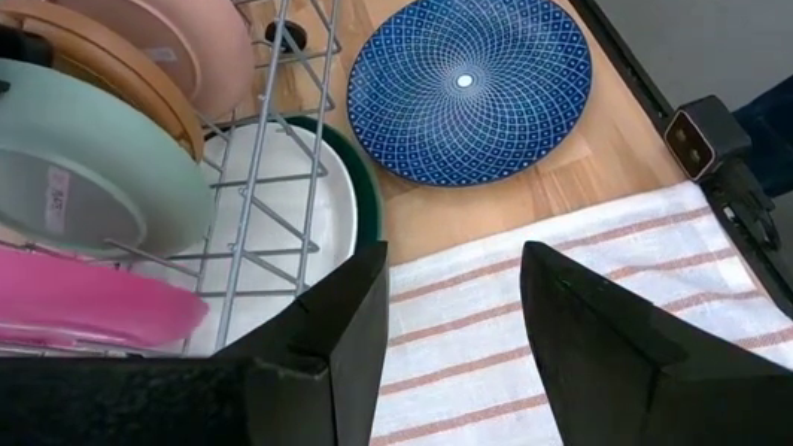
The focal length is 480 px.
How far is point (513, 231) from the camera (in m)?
0.380
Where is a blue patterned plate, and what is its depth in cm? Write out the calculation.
Location: (471, 73)
Edges: (349, 85), (589, 85)
Span in the image = 589 - 349 = 240 px
True span ≈ 21.2 cm
Distance = focal length · true span / span in the image = 480 · 21.2 / 240 = 42.4 cm
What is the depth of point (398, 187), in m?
0.426
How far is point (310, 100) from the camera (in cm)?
49.5
